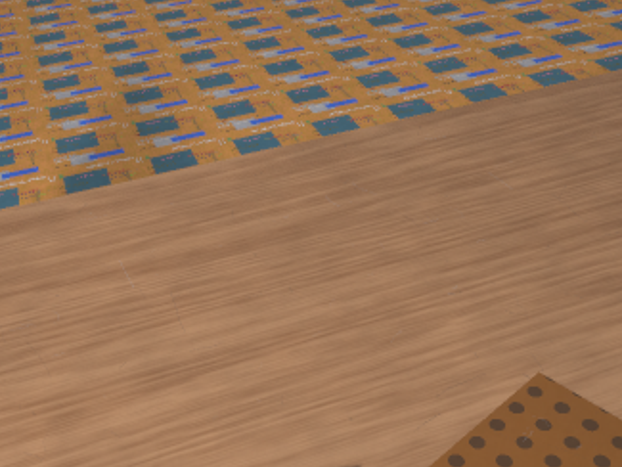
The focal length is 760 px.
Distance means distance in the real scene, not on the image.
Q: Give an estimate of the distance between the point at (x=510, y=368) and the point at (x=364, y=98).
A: 240.2 cm
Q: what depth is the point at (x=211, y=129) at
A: 276.9 cm
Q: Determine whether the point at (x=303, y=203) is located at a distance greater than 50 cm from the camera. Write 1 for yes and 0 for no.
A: 1
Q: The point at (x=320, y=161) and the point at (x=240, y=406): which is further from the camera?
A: The point at (x=320, y=161)
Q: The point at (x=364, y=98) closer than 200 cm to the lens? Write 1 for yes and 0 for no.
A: 0
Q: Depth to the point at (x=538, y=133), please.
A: 88.9 cm
